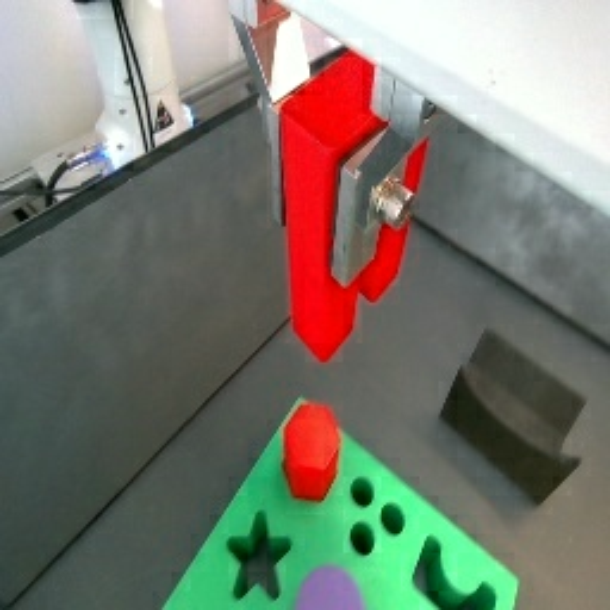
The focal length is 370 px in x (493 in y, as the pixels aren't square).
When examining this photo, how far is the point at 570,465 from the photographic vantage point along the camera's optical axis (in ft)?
1.131

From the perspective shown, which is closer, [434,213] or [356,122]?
[356,122]

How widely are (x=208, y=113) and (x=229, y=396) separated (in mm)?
579

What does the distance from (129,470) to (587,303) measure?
0.603m

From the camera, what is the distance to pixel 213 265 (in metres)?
0.457

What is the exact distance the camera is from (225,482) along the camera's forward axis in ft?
1.322

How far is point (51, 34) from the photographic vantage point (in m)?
0.682

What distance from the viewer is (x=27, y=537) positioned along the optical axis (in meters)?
0.346

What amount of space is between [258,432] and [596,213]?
508mm

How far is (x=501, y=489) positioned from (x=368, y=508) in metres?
0.168

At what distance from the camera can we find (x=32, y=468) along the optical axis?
35.0 centimetres

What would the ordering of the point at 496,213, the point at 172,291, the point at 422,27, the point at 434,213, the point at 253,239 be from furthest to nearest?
the point at 434,213 > the point at 496,213 > the point at 253,239 > the point at 172,291 > the point at 422,27

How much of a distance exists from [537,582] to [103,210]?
518 mm

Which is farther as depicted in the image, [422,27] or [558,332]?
[558,332]

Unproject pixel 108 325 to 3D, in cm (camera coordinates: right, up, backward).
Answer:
(-20.0, -1.4, -39.1)

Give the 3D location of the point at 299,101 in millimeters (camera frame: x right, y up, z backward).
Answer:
(0, 51, -124)

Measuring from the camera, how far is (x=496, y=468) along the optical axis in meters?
0.413

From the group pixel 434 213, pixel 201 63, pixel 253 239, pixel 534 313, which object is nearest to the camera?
pixel 253 239

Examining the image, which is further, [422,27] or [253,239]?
[253,239]

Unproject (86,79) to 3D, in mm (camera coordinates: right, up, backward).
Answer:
(-429, 347, -751)

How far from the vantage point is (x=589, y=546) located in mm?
372

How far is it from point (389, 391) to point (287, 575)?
8.47 inches

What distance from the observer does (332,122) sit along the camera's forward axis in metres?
0.118
